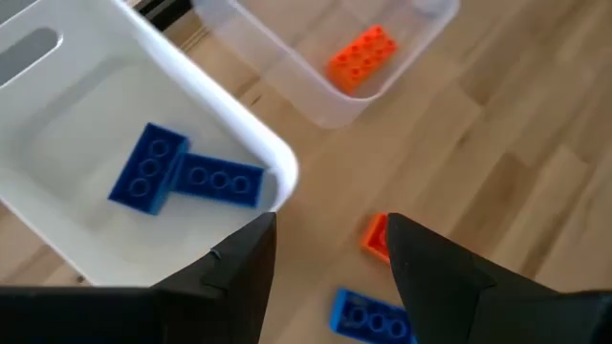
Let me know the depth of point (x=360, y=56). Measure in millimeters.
280

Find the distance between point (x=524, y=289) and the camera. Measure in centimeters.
6.0

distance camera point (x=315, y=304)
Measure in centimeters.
25.0

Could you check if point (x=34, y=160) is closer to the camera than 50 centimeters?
yep

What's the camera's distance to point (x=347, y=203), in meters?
0.272

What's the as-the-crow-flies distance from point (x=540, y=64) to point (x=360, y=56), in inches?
8.5

